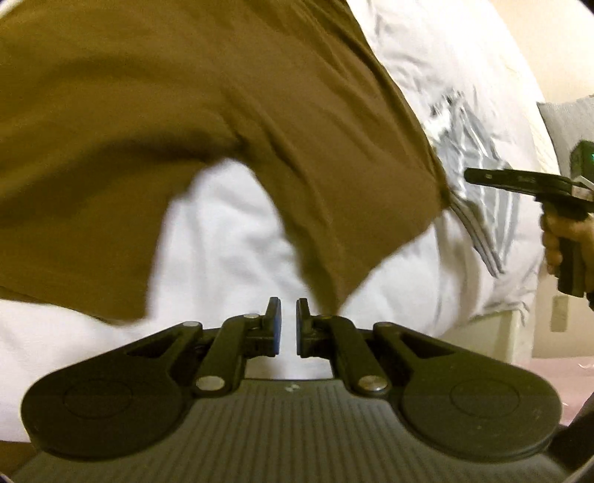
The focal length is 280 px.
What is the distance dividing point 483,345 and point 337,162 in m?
0.773

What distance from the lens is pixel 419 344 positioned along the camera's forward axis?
0.080 metres

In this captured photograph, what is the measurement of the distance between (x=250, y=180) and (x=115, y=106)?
0.369ft

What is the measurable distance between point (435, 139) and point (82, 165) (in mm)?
416

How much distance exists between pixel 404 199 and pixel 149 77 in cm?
26.8

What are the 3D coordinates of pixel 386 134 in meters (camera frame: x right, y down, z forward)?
(0.101, -0.117, 0.284)

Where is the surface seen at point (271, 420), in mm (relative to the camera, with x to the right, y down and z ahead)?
(-5, 38, 49)

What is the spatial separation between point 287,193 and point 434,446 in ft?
0.608

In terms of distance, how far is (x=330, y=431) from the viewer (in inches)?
1.80

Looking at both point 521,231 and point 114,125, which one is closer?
point 114,125

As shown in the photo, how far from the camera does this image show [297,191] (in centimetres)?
20.9

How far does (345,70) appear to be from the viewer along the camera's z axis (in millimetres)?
267

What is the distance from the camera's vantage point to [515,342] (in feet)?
2.017

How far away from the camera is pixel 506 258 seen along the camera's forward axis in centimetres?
45.0

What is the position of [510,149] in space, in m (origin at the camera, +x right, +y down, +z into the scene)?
(0.576, -0.240, 0.552)

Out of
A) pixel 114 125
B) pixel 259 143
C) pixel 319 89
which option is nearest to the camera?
pixel 114 125

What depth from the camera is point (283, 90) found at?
220 millimetres

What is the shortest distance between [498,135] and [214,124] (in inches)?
26.99

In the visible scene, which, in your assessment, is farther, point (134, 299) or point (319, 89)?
point (319, 89)

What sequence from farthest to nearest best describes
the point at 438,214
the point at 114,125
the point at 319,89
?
the point at 438,214, the point at 319,89, the point at 114,125

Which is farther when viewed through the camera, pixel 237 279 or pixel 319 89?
pixel 319 89

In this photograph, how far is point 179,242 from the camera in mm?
162

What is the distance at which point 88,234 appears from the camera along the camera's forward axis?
13.1cm
